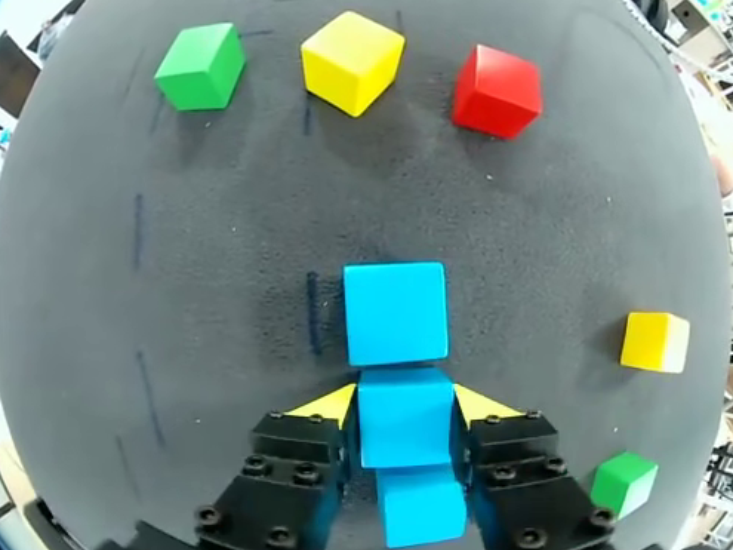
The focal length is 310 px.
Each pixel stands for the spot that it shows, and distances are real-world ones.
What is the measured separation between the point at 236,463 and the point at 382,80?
0.178 metres

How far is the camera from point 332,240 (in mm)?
121

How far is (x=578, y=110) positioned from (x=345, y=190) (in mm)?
149

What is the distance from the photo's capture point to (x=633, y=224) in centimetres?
13.3

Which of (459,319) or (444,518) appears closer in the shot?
(444,518)

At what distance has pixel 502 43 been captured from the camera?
0.447 ft

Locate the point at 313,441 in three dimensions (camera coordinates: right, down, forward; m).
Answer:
(-0.014, 0.040, 0.067)

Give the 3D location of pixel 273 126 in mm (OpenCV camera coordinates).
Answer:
(-43, -65, 123)

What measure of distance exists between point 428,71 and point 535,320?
0.432ft

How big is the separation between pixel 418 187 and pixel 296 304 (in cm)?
6.8

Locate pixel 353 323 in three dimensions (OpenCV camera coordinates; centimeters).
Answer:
(-0.4, 1.4, 9.0)

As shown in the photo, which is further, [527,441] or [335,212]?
[335,212]

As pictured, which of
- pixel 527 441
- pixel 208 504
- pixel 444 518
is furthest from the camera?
pixel 208 504

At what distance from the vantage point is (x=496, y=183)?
128mm

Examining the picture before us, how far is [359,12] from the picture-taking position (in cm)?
13.1

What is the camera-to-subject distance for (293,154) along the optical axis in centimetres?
12.3

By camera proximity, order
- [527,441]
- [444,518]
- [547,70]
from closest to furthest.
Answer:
[527,441] → [444,518] → [547,70]

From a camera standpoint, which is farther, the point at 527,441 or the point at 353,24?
the point at 353,24

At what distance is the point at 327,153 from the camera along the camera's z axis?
4.87 inches

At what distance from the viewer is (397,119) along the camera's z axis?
12.7 cm

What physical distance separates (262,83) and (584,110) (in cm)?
18.4

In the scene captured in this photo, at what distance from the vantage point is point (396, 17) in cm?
13.3
